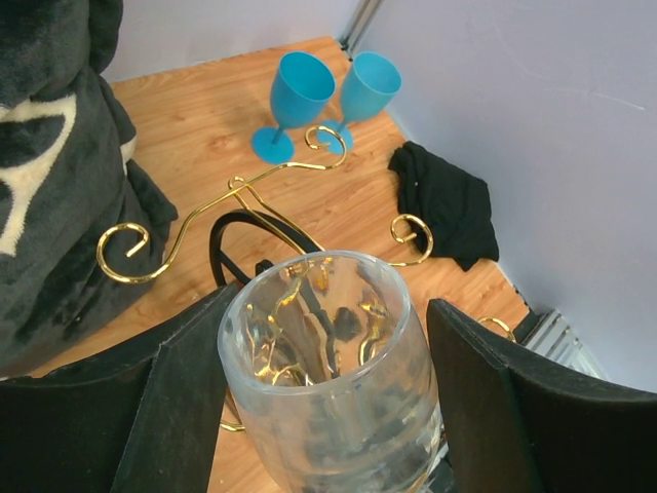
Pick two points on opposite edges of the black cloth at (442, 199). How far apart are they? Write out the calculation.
Physical span ≈ 21.3 cm
Opposite edges: (432, 154), (458, 264)
Span in pixels = √((458 - 432)² + (264 - 154)²) = 113 px
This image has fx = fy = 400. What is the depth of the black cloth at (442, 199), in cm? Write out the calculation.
Depth = focal length × physical span / span in pixels = 400 × 21.3 / 113 = 75.4 cm
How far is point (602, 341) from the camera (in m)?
0.779
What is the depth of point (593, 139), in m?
0.634
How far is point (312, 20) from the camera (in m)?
0.769
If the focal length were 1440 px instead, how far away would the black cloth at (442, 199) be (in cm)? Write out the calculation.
Depth = focal length × physical span / span in pixels = 1440 × 21.3 / 113 = 271.4 cm
